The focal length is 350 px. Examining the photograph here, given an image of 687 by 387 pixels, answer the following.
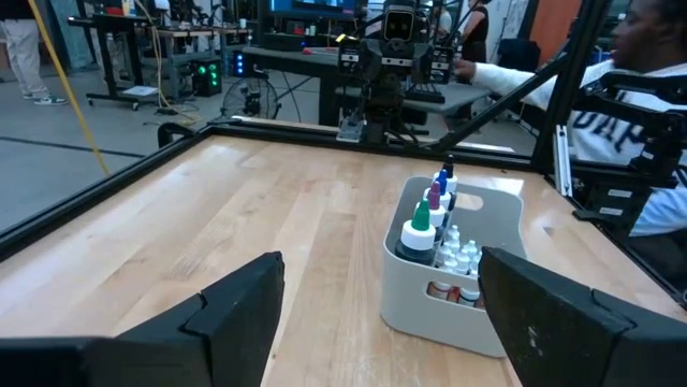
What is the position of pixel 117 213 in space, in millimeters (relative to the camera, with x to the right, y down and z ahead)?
(-300, 22, 451)

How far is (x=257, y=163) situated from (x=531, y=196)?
50.5 cm

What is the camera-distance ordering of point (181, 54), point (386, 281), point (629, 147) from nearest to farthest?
point (386, 281) → point (629, 147) → point (181, 54)

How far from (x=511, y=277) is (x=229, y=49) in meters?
5.784

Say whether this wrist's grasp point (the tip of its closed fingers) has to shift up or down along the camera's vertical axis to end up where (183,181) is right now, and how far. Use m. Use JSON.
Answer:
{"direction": "up", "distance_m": 0.044}

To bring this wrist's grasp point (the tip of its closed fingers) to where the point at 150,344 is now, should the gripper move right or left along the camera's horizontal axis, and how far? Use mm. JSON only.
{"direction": "left", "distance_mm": 36}

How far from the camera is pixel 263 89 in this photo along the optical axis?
11.304 ft

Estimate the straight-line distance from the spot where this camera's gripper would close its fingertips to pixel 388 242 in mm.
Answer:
209

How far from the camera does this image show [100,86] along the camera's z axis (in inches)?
175.47

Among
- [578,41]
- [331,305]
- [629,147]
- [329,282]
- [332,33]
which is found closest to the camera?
[331,305]

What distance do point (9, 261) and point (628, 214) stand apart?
1038mm

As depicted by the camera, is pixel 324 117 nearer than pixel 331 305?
No

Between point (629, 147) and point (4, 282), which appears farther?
point (629, 147)

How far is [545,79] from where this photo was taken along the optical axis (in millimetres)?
663

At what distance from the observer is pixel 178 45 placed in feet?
14.323

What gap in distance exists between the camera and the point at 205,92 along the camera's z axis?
15.452 ft

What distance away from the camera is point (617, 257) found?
0.460 metres

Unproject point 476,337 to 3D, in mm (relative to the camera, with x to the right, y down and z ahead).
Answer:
(110, 119, 293)

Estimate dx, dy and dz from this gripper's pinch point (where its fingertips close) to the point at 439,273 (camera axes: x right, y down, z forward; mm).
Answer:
(63, 41, 165)

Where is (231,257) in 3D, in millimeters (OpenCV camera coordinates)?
(-130, 68, 390)

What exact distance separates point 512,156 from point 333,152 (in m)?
0.403

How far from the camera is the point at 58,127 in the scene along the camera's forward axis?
3224 millimetres

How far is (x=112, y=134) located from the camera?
3162mm

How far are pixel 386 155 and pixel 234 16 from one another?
5.299m

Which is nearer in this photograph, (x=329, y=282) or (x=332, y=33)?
(x=329, y=282)

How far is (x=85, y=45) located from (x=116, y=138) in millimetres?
2905

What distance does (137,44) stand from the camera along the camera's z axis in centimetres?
393.2
